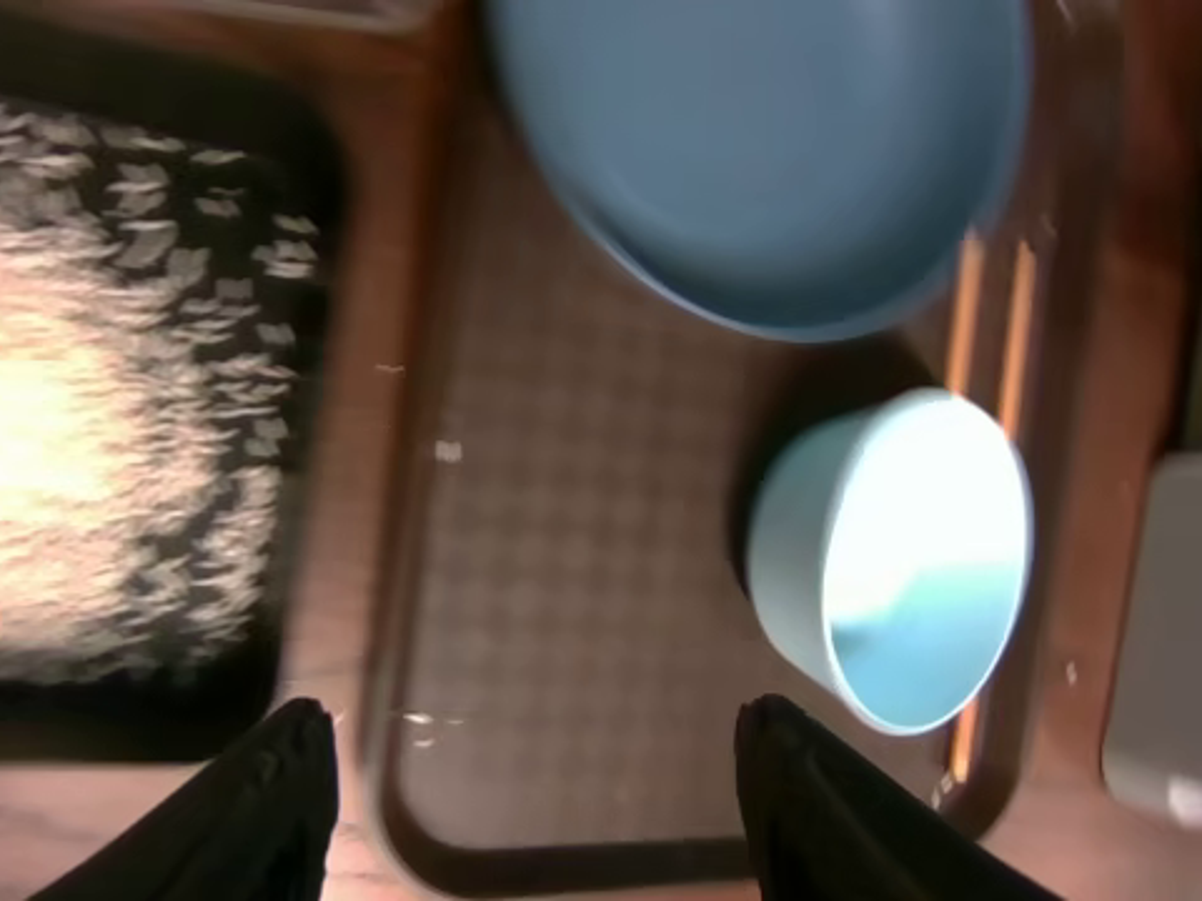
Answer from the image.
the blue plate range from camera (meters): 0.310
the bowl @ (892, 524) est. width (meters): 0.114
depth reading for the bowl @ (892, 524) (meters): 0.332
